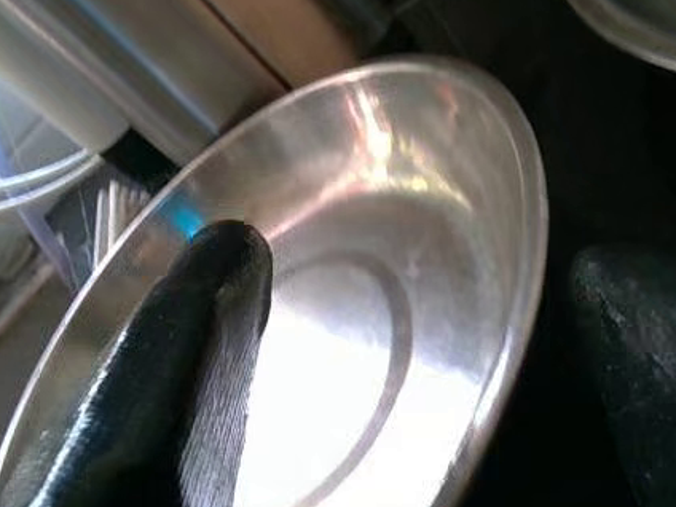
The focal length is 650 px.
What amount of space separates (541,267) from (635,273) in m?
0.029

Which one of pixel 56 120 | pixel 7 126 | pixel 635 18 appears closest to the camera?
pixel 635 18

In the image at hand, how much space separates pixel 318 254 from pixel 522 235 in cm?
9.8

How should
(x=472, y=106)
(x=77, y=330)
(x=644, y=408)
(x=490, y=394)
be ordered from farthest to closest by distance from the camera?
(x=77, y=330) > (x=472, y=106) > (x=490, y=394) > (x=644, y=408)

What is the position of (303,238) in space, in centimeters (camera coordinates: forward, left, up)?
(21.6, 1.2, 0.5)

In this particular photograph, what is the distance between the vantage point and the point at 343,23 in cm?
25.7

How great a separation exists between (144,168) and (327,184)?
0.180 metres

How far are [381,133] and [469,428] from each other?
4.71 inches

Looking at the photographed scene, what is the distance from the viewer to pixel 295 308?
19.7 centimetres

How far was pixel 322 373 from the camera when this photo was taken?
0.177 m

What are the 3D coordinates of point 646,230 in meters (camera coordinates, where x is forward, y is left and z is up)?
(0.138, -0.067, 0.005)

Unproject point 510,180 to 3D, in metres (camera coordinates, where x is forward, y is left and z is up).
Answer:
(0.138, -0.038, 0.016)

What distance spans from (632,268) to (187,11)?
19.9 cm

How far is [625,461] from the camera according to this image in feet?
0.260

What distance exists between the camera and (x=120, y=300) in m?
0.249

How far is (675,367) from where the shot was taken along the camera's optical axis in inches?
2.67

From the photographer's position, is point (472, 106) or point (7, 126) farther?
point (7, 126)

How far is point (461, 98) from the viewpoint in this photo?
156mm

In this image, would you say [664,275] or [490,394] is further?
[490,394]

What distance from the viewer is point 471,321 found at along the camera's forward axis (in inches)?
5.99

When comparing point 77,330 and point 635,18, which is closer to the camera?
point 635,18

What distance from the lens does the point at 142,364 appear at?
0.210ft
